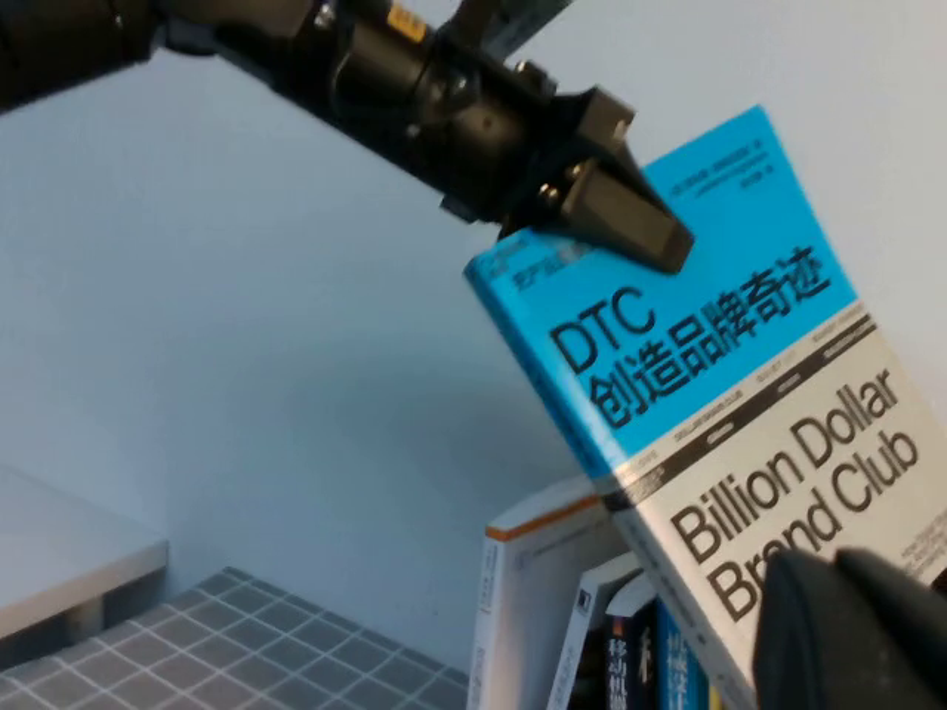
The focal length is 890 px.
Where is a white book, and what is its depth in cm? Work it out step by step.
Position in the image: (600, 583)
Opposite edges: (553, 680), (621, 555)
Size in the image = √((621 - 553)² + (680 - 555)²) = 142 px
True size ≈ 7.9 cm
Distance = focal length × true size / size in the image = 890 × 7.9 / 142 = 49.5 cm
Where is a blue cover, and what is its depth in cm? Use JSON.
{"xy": [623, 346], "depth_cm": 35.8}
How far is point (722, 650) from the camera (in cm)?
34.9
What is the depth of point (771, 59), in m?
0.574
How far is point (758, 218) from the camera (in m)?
0.407
